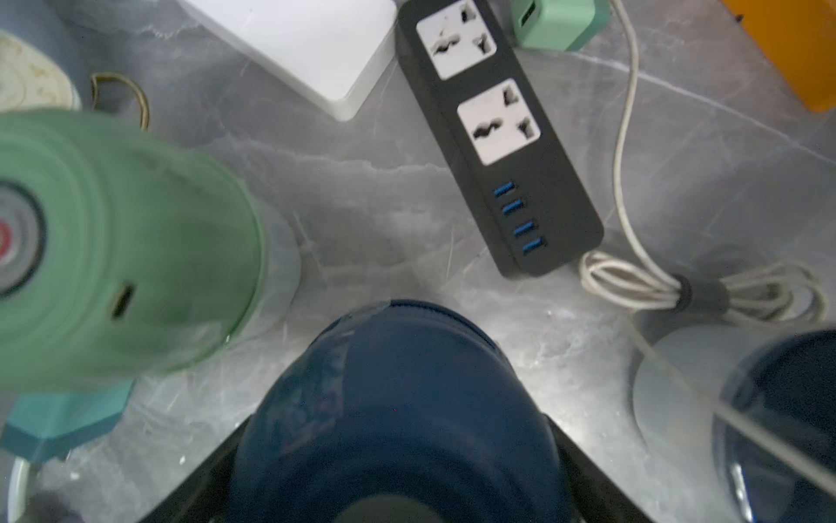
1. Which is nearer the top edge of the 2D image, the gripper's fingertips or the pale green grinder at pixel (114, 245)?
The pale green grinder at pixel (114, 245)
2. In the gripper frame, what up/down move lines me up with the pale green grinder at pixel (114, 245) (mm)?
Up by 57mm
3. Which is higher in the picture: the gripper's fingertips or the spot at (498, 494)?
The gripper's fingertips
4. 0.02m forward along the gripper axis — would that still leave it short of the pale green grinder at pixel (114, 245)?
No
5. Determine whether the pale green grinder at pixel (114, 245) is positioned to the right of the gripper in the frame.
No
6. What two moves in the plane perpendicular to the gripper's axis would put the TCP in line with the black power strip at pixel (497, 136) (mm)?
Right by 49mm, up by 75mm
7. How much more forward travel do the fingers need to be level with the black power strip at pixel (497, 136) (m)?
Around 0.103m
